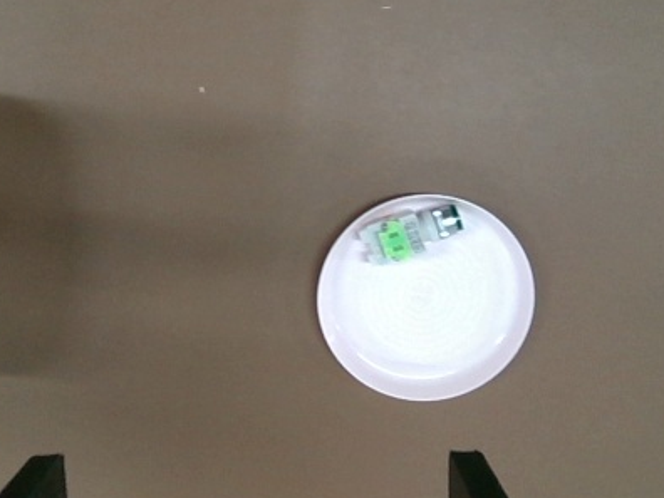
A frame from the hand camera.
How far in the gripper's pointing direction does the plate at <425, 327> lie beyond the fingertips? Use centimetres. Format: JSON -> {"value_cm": 40.6}
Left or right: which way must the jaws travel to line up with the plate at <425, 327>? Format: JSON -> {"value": "right"}
